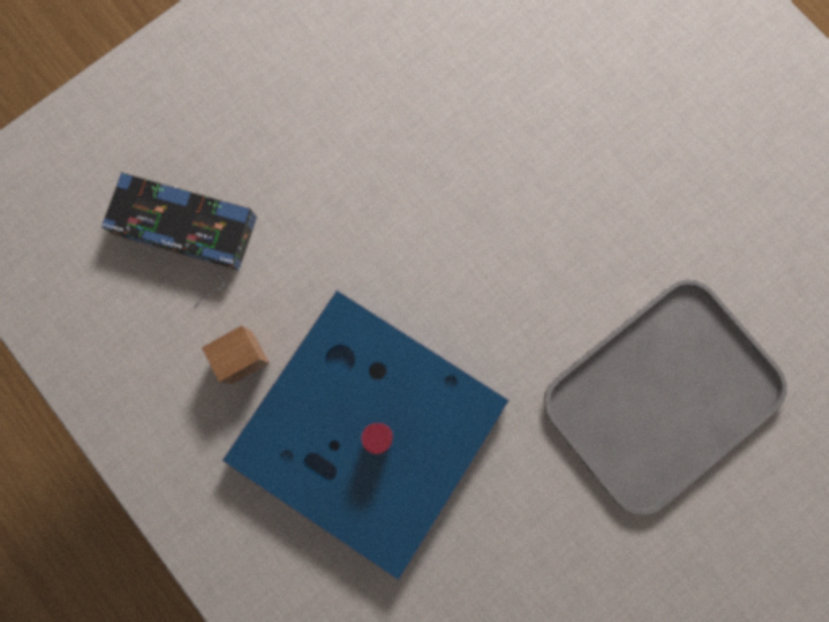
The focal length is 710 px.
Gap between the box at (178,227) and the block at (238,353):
7 centimeters
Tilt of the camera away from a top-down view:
9°
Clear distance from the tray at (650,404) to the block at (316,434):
4 centimeters
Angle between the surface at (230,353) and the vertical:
90°
